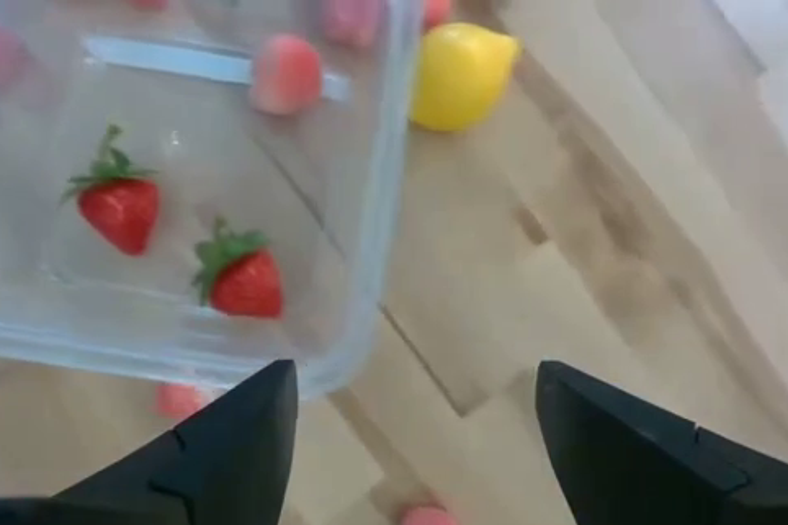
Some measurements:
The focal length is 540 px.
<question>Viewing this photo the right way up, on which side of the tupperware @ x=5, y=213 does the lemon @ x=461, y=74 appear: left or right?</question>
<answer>Right.</answer>
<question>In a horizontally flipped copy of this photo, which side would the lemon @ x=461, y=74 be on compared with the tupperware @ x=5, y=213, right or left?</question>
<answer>Left.</answer>
